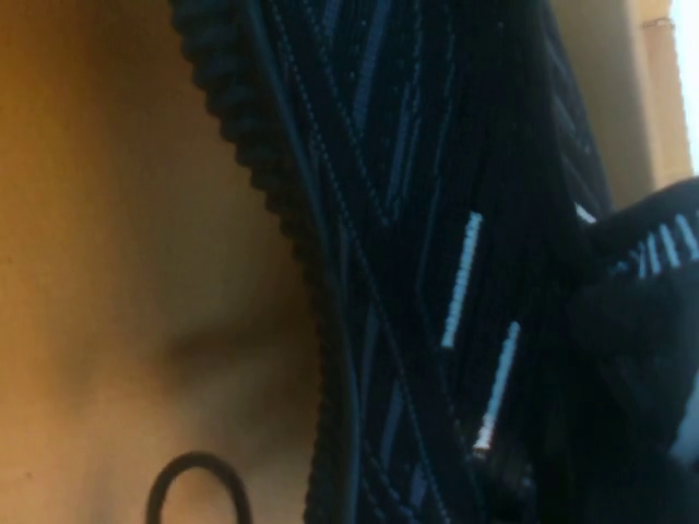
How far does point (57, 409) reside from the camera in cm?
20.7

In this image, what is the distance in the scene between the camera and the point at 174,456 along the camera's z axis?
0.23 meters

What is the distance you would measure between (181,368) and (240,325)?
2.7cm

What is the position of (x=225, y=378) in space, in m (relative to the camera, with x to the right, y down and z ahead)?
(-0.042, 0.040, 0.241)

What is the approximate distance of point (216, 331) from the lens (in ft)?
0.79

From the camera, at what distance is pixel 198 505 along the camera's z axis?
0.754 ft

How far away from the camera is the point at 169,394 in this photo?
228 mm

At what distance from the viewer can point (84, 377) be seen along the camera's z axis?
0.697 ft

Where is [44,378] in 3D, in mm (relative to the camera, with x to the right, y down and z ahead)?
(-92, 34, 206)

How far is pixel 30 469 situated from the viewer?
200mm

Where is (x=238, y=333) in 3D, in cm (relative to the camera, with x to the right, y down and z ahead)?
(-3.8, 2.4, 24.5)

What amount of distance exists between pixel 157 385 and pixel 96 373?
0.068 ft

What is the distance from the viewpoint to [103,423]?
214mm

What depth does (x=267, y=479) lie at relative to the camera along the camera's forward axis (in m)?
0.25
